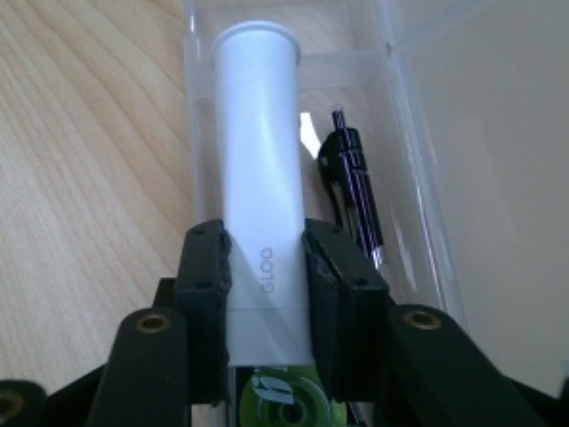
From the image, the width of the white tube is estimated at 0.8 in.
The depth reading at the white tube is 4.6 in.
